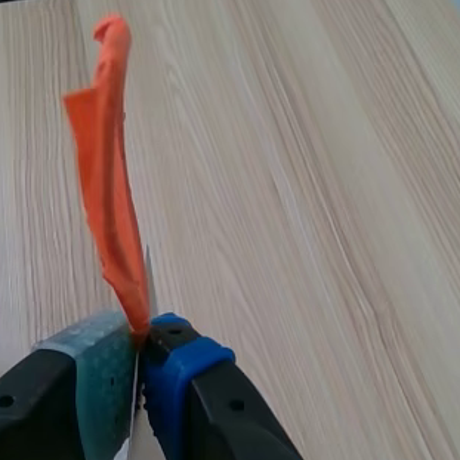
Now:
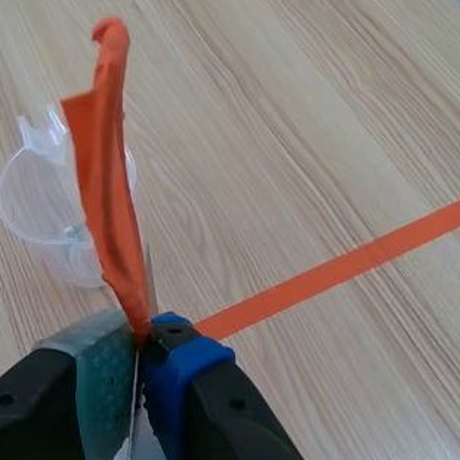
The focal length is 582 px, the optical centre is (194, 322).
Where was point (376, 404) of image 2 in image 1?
out of view
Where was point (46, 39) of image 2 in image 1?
[165, 202]
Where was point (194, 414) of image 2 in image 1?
on the gripper
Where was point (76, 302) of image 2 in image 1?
out of view
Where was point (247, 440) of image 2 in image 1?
on the gripper
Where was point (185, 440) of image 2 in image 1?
on the gripper
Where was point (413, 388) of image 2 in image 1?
out of view
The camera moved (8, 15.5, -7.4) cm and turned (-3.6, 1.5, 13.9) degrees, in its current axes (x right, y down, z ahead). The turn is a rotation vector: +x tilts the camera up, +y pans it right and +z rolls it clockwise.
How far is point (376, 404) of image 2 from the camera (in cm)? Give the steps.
In image 1: out of view, so can't triangulate
Depth by eye: about 38.9 cm
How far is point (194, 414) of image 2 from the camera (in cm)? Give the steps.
In image 1: it moves with the camera, so can't triangulate
Depth by eye: about 9.9 cm
